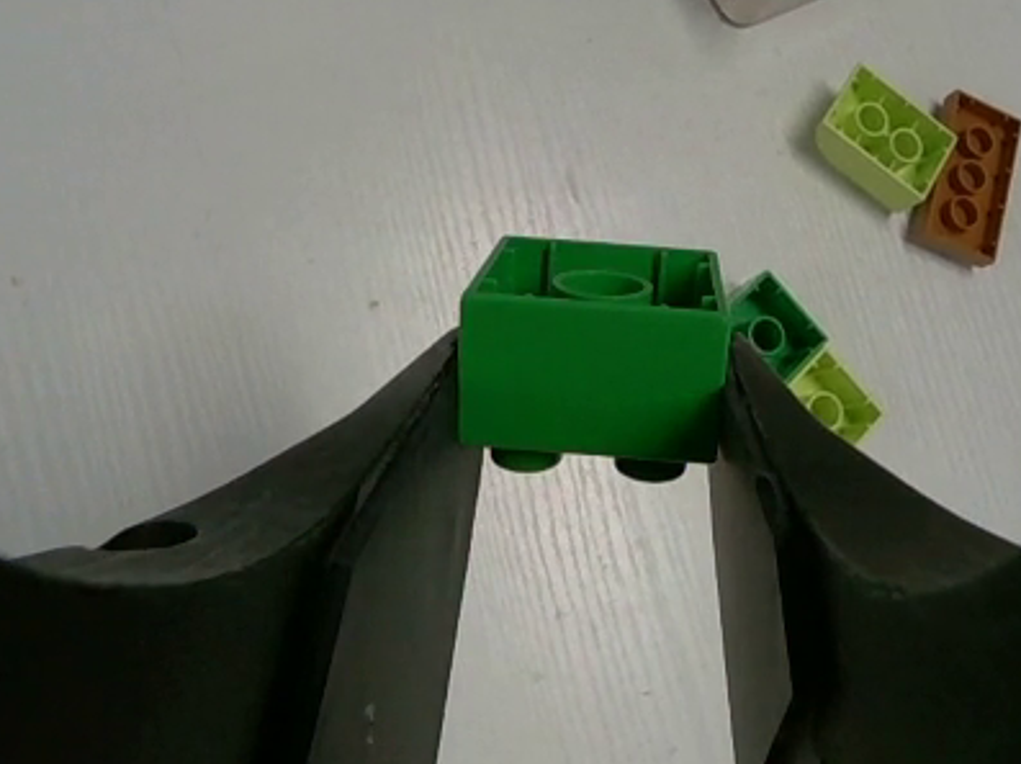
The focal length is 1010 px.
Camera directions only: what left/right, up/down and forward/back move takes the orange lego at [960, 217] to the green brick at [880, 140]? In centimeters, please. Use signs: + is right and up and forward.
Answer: (-3.4, 2.8, -1.3)
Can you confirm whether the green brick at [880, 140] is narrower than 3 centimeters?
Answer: No.
